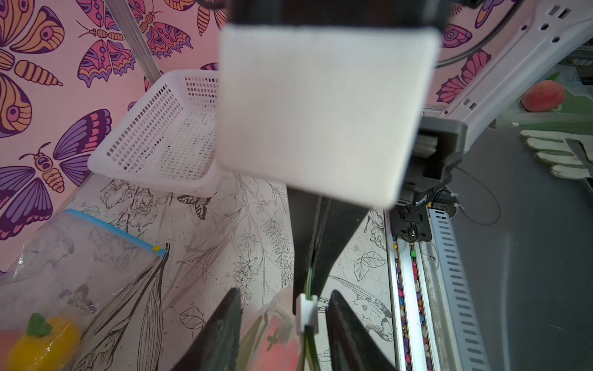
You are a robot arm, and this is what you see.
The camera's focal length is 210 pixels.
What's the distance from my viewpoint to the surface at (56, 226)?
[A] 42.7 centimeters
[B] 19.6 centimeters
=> A
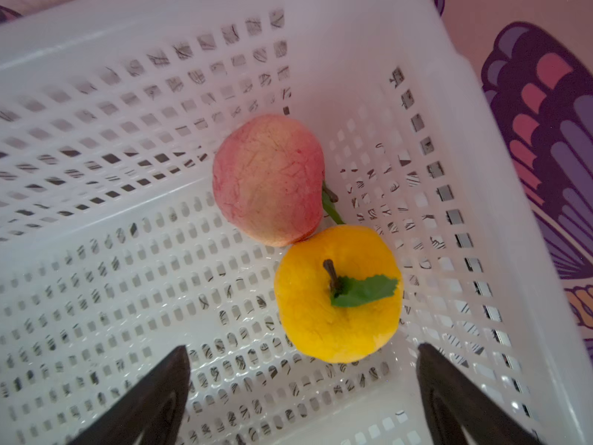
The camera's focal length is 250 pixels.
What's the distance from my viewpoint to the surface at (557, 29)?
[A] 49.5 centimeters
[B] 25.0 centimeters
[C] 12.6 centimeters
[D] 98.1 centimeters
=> C
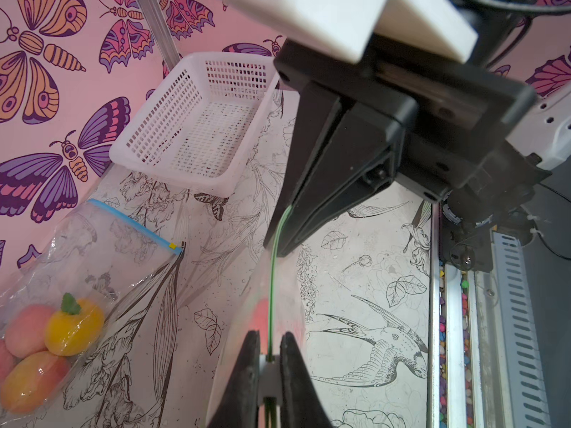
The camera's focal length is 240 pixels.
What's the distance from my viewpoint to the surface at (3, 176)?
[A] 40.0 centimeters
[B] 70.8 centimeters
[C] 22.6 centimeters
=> A
